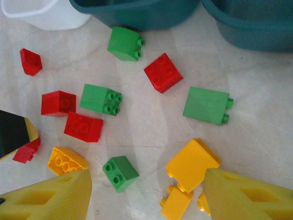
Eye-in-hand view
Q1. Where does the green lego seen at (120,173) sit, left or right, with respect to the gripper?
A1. I'd say left.

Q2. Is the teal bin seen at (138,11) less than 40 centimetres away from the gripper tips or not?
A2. yes

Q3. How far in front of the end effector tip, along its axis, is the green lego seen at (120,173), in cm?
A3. 7.6 centimetres along the approach axis.

